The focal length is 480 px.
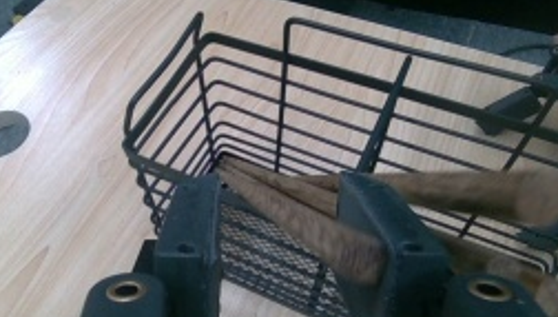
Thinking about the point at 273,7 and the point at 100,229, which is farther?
the point at 273,7

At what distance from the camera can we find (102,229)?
313 millimetres

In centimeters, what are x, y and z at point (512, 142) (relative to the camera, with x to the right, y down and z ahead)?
(17.0, -1.1, 37.1)

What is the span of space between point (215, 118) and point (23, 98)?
0.538 feet

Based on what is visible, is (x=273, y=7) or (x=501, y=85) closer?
(x=501, y=85)

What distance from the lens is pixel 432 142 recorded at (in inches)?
14.51

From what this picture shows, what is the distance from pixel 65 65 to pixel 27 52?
44mm

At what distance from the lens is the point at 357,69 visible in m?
0.41

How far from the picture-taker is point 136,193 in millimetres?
331

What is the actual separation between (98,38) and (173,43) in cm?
7.1

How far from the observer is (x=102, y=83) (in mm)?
397

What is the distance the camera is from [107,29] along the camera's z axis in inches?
17.25

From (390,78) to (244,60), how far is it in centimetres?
12.2

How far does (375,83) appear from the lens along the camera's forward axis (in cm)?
22.3

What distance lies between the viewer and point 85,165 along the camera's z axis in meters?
0.34

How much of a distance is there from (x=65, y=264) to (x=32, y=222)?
0.04 m

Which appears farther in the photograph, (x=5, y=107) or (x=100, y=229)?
(x=5, y=107)

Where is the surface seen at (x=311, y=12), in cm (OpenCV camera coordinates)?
(2.8, -13.5, 45.7)

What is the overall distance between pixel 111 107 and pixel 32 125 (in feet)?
0.21

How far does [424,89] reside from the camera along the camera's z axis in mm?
402

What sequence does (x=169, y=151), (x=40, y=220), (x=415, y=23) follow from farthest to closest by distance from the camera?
(x=415, y=23), (x=169, y=151), (x=40, y=220)

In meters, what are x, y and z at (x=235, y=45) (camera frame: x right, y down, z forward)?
(-0.022, -0.055, 0.238)

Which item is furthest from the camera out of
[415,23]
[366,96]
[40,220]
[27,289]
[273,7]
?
[415,23]
